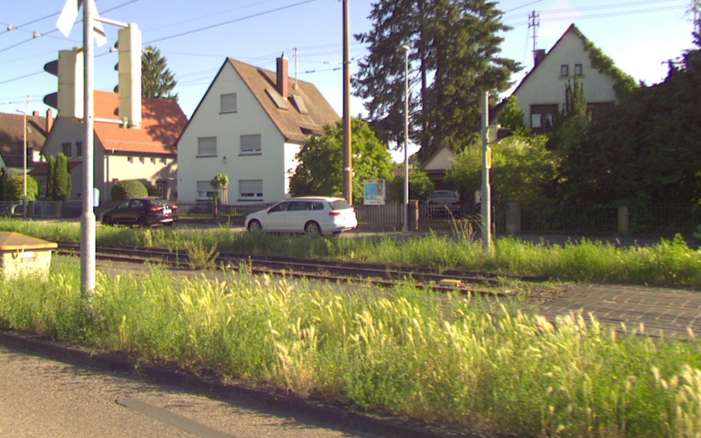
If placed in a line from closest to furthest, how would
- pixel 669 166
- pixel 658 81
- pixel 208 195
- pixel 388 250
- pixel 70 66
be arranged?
pixel 70 66 → pixel 388 250 → pixel 669 166 → pixel 658 81 → pixel 208 195

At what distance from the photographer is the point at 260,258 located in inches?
617

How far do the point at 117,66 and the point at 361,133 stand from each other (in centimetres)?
2637

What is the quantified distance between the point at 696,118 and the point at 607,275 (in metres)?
12.5

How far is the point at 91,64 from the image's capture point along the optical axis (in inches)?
262

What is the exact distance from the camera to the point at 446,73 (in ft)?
180

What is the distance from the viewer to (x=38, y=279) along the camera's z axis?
810 centimetres

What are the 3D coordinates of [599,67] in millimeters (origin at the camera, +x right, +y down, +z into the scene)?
(12604, -7691, 36241)

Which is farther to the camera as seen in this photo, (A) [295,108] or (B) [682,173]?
(A) [295,108]

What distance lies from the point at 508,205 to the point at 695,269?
16.7 metres

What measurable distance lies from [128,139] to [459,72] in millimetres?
26489

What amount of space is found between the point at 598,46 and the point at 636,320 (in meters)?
31.0

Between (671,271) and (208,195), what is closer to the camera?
(671,271)

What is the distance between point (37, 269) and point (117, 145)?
40279 millimetres

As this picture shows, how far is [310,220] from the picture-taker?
2432 cm

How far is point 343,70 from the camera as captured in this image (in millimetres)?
27906

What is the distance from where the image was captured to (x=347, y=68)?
1098 inches

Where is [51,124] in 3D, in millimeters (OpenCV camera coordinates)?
(-29201, -8966, 59574)

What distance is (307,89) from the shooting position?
49.0 m

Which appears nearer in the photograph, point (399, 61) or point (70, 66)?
point (70, 66)

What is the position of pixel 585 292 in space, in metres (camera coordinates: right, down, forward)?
(3.38, 1.04, 10.45)

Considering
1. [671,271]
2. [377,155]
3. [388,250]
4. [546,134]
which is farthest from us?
[546,134]

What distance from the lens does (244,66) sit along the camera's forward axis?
41608 millimetres
